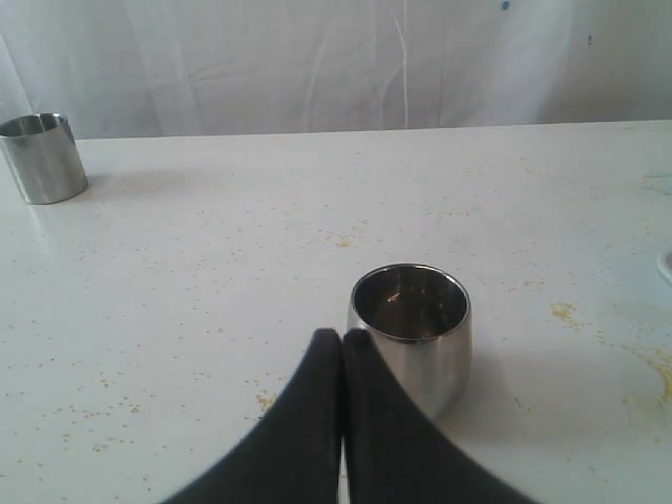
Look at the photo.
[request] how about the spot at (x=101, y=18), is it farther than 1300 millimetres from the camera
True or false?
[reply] false
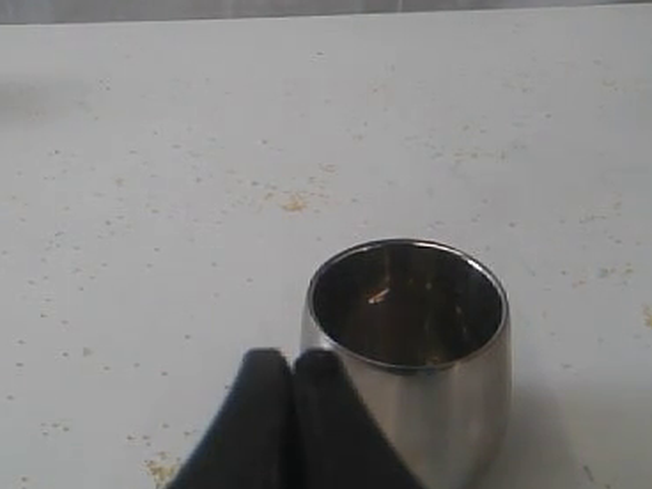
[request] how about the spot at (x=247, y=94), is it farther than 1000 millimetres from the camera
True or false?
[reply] false
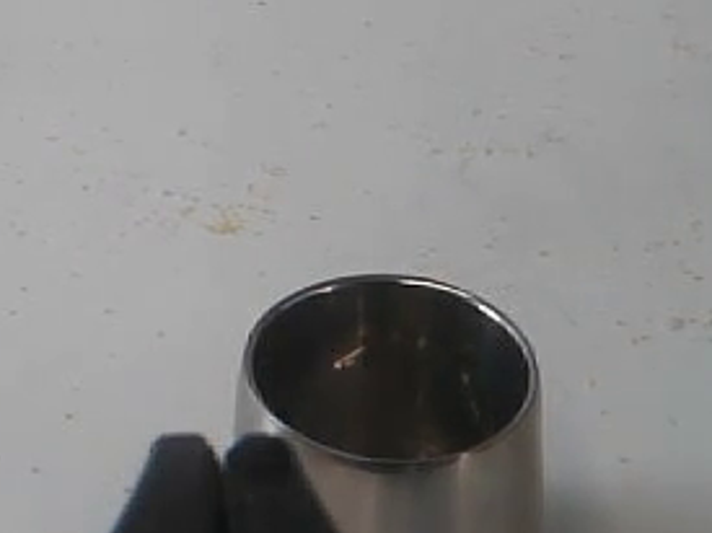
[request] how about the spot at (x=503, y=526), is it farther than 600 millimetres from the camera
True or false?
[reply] false
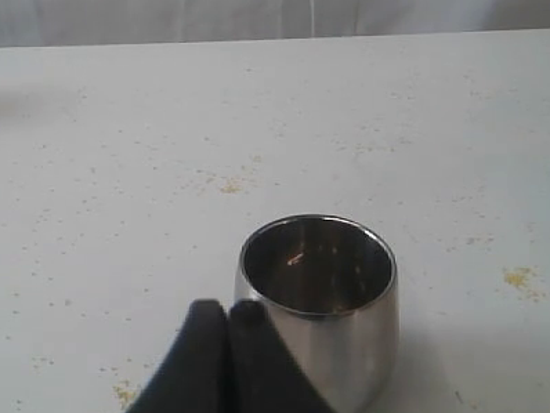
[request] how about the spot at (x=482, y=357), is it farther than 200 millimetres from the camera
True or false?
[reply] true
